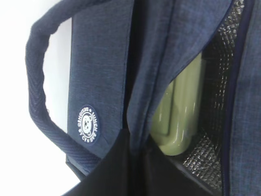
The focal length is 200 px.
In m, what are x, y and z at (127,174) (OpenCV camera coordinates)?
(-0.001, 0.031, 0.075)

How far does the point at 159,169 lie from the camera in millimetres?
77

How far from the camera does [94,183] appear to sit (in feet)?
0.220

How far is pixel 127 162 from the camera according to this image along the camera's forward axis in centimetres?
8.3

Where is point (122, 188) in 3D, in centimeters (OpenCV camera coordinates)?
(-0.2, 3.1, 6.4)

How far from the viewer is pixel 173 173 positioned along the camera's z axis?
7.4cm

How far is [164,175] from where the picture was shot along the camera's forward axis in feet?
0.239

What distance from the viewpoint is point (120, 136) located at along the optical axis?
0.106 meters

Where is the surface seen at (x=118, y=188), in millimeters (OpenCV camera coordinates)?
(-4, 31, 64)

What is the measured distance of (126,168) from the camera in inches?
3.06

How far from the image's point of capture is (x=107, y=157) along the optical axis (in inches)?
3.41

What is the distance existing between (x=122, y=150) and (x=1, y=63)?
0.530 feet

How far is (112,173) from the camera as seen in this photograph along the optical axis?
0.074 meters
